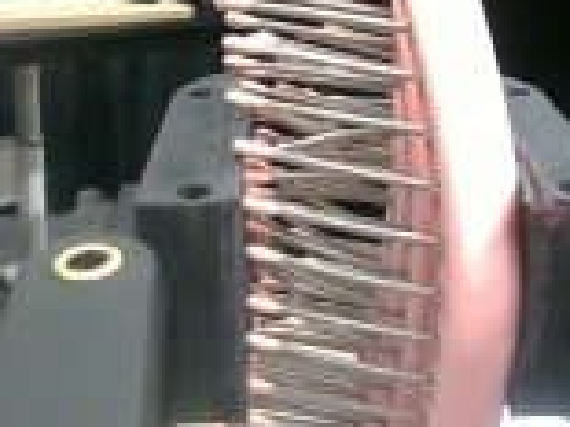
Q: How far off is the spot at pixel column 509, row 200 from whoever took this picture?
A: Approximately 0.089 m
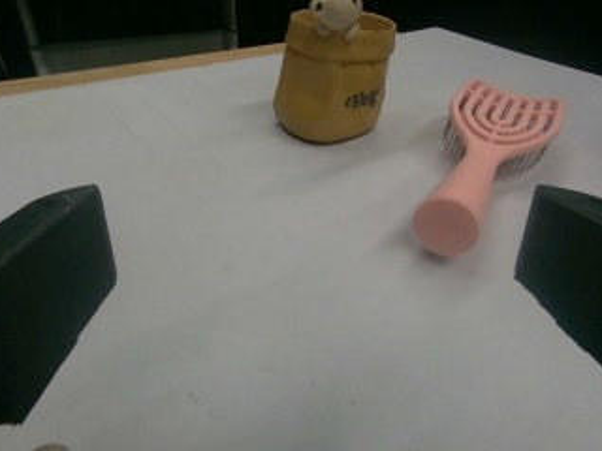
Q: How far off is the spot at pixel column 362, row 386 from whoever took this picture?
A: Approximately 0.150 m
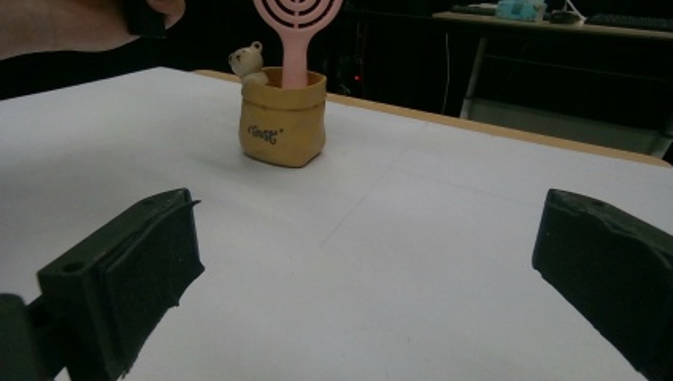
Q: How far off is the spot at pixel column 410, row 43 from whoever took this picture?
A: Approximately 1.672 m
